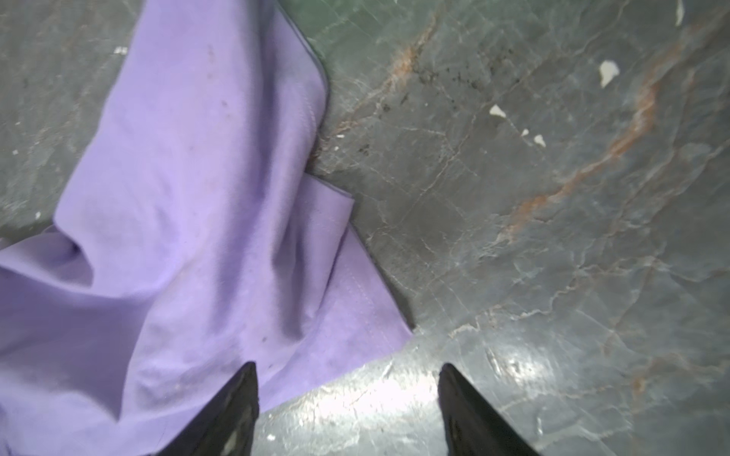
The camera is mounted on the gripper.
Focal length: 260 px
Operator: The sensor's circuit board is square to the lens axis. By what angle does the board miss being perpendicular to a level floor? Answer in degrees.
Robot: 77
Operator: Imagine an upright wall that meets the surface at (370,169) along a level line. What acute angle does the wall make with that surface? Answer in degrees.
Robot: 90
